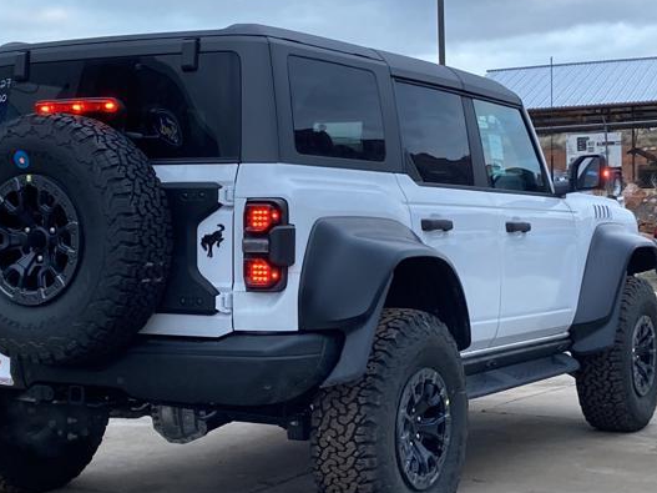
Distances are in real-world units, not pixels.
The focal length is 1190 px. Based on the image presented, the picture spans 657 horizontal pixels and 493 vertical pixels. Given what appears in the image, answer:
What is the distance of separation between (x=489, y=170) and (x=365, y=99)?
4.01ft

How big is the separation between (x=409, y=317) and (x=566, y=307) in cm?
212

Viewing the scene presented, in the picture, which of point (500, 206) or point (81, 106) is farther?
point (500, 206)

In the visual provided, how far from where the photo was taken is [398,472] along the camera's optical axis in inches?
187

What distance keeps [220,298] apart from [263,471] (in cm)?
214

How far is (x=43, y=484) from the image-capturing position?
584 centimetres

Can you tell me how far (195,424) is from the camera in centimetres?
498

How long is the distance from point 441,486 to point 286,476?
1.43 meters

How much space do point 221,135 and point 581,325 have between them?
313cm

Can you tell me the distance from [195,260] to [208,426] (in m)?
0.84

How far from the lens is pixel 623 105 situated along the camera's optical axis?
3006 cm

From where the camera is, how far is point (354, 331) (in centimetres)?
463

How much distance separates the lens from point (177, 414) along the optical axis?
4.93m

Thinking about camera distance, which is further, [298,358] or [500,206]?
[500,206]

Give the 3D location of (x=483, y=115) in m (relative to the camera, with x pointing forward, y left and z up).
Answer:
(6.38, -0.83, 0.70)

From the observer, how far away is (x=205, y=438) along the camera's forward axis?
7.38 metres

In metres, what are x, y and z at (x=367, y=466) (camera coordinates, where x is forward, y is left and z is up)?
(4.58, -0.15, -0.85)

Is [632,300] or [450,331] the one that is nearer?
[450,331]

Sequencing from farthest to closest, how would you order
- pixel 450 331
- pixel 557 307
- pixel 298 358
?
1. pixel 557 307
2. pixel 450 331
3. pixel 298 358

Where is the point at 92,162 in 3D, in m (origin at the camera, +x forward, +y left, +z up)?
(4.35, 0.87, 0.31)

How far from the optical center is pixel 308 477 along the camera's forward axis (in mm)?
6238

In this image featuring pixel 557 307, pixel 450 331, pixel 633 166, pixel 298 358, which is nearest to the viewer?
pixel 298 358

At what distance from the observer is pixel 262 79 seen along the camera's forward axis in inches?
183
